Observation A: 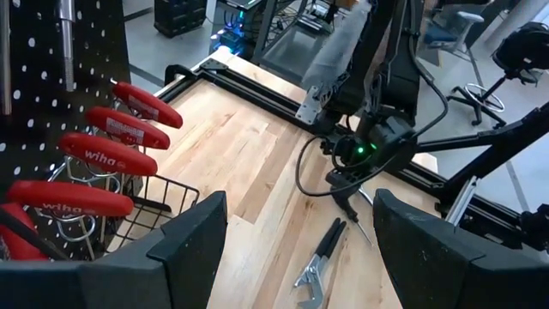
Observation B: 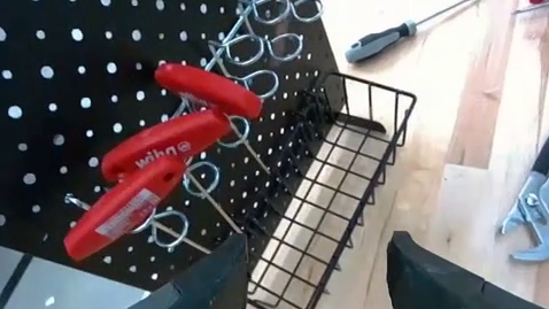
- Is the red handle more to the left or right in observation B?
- Left
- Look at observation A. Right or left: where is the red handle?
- Left
